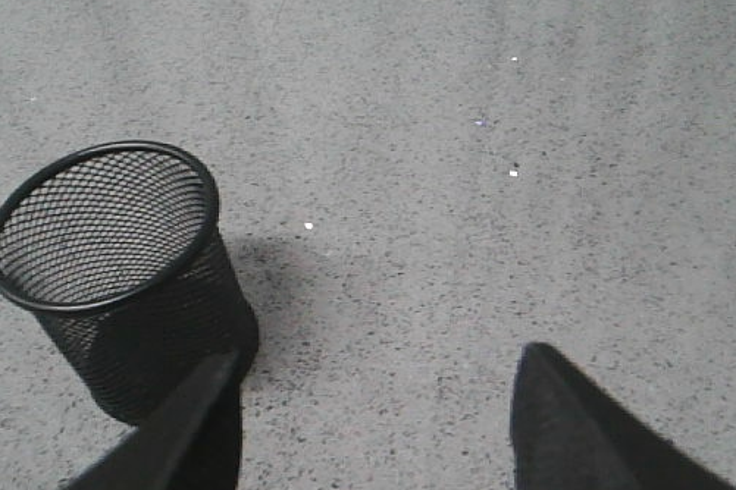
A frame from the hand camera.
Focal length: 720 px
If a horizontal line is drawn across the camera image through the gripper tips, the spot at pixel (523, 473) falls below it.
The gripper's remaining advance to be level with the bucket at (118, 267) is 9 inches.
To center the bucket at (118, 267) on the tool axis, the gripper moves 5 inches left and 3 inches down.
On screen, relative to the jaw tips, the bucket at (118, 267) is higher.
